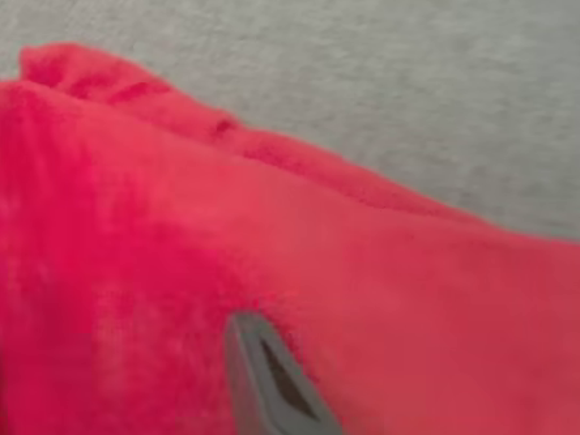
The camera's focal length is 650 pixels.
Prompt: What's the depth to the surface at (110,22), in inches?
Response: That's 7.6 inches.

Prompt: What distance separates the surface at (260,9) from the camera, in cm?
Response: Looks like 19.2 centimetres.

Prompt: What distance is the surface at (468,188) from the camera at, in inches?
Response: Roughly 6.6 inches from the viewpoint.

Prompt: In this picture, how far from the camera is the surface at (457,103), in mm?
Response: 177 millimetres or so.

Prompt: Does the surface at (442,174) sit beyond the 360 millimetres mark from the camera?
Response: no

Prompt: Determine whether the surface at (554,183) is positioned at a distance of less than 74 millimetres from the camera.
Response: no

